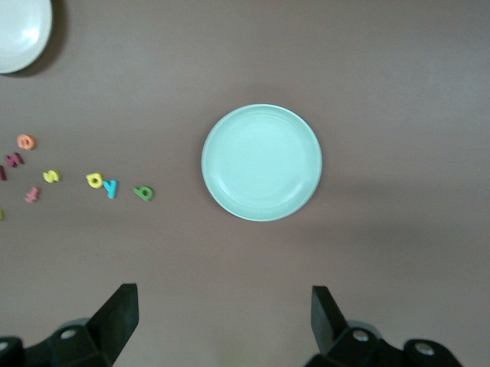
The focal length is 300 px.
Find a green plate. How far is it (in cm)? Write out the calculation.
Position in the image: (262, 163)
Opposite edges: (219, 120), (303, 204)
Apparent size = √((303 - 219)² + (204 - 120)²) = 119 px
True size ≈ 20.1 cm
Depth = focal length × true size / apparent size = 300 × 20.1 / 119 = 50.7 cm
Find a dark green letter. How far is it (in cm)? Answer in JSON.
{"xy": [143, 192], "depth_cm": 53.9}
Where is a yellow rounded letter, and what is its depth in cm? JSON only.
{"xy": [94, 179], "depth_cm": 53.5}
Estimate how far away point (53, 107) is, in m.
0.511
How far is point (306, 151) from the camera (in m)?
0.501
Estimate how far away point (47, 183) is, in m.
0.544
